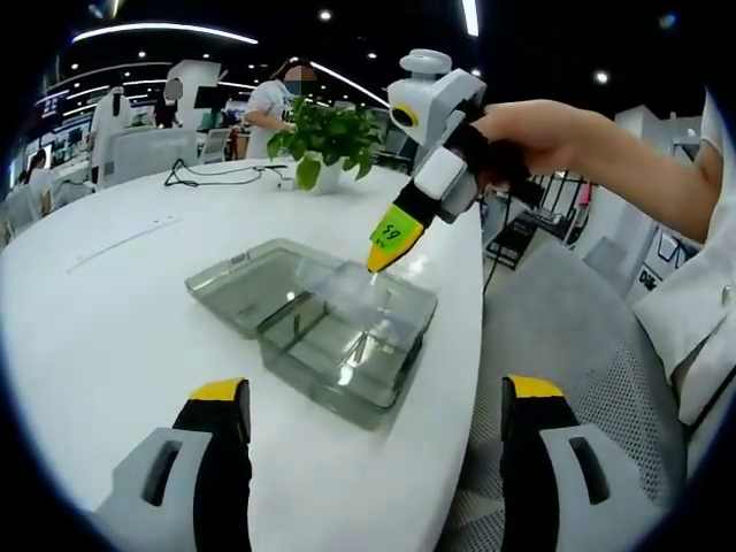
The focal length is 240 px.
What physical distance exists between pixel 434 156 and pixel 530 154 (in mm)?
92

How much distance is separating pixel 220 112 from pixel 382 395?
4130 millimetres

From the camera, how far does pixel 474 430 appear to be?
191 mm

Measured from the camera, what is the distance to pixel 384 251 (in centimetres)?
16.2

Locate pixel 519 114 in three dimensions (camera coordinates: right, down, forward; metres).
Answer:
(0.103, -0.113, 0.120)

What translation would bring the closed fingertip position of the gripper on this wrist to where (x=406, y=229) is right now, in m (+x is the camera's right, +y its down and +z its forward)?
(0.018, -0.088, 0.039)

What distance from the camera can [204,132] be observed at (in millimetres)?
2451

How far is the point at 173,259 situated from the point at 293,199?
0.390 m

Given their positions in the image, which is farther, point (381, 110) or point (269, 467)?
point (381, 110)

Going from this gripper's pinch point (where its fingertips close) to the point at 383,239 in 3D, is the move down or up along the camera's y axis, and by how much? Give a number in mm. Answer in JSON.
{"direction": "up", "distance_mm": 82}

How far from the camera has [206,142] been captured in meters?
1.888

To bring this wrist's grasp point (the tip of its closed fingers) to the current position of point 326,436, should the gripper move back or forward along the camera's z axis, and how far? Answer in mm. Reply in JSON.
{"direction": "forward", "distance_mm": 35}

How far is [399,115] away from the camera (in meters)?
0.178

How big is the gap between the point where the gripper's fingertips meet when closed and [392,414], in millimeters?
90

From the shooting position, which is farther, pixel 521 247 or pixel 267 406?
pixel 521 247

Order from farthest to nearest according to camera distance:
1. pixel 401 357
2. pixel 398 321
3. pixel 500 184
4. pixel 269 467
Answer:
pixel 398 321, pixel 401 357, pixel 500 184, pixel 269 467

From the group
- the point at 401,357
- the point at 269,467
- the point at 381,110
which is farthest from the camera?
the point at 381,110

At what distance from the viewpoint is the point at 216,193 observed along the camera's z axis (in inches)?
20.72

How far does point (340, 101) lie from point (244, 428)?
580.8cm

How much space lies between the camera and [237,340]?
20.1 cm

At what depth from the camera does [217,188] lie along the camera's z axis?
1.883 feet

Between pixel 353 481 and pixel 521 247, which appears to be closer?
pixel 353 481

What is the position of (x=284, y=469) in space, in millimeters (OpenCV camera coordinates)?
(-61, 134, 118)

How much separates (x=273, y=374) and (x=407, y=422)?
0.123m

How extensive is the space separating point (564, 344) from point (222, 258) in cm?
45.1

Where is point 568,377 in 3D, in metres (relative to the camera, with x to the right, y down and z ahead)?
(0.187, 0.099, 0.160)

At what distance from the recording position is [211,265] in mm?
284
